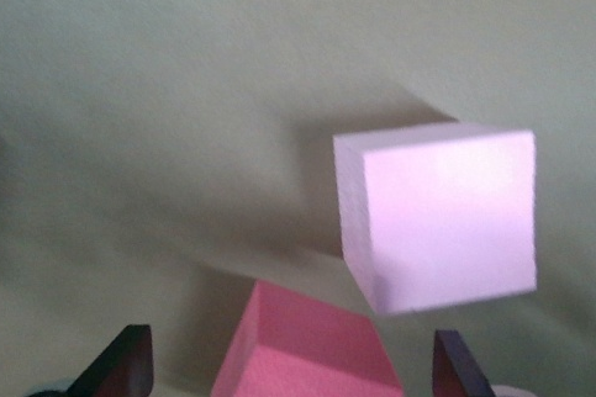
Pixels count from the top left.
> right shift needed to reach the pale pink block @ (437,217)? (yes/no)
yes
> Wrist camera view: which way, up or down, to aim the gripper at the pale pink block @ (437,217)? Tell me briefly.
In the picture, up.
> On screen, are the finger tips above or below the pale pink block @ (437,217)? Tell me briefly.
The finger tips appear below the pale pink block @ (437,217) in the photo.
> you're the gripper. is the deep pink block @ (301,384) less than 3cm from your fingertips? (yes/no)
yes
